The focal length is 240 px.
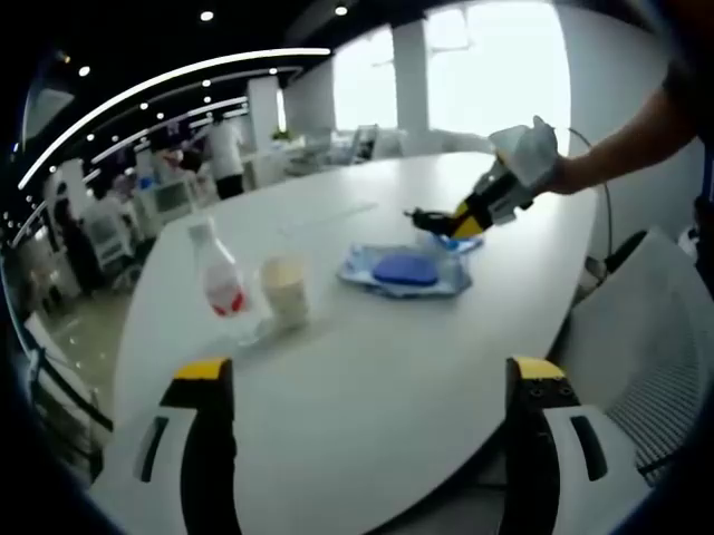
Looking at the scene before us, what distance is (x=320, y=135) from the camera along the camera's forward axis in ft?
9.96

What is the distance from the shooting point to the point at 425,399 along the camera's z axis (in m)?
0.21

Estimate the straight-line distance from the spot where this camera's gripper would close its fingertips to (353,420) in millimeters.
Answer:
132

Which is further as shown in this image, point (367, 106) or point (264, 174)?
point (367, 106)

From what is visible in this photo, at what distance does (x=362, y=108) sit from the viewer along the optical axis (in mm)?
3364

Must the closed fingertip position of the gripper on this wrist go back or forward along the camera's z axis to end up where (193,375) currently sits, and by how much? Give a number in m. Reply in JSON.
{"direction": "back", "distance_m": 0.050}

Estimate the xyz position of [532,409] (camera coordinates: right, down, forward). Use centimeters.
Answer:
(6.0, 5.3, 5.7)

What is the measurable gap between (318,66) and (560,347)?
18.326 feet

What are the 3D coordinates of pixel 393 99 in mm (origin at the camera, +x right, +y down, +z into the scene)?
(392, -2375, 2838)

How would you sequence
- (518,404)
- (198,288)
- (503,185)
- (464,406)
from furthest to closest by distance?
(198,288)
(503,185)
(464,406)
(518,404)

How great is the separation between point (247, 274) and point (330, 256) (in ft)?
0.56

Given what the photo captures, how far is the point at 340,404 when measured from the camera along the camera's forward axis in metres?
0.22

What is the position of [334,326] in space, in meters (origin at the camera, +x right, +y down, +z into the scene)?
(-0.044, 0.085, 0.312)

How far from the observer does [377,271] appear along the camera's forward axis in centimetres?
38.8

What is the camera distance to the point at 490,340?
26.8 centimetres

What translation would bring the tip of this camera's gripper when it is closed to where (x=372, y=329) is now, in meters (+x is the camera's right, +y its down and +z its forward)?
(0.010, 0.037, 0.180)

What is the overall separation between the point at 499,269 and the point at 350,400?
0.34 metres

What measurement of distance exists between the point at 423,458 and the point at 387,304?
22.0 cm

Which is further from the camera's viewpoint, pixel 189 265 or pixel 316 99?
pixel 316 99

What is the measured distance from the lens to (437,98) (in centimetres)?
229.1

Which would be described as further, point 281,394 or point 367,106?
point 367,106

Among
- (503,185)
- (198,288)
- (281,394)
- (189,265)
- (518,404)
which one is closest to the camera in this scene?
(518,404)

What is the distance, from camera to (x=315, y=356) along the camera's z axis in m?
0.27

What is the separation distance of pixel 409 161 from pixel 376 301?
3.944 feet

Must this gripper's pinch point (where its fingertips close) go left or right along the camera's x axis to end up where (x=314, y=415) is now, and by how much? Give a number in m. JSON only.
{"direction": "left", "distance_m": 0.052}

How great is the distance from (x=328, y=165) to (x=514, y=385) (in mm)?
2786

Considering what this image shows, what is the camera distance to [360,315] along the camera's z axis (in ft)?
1.07
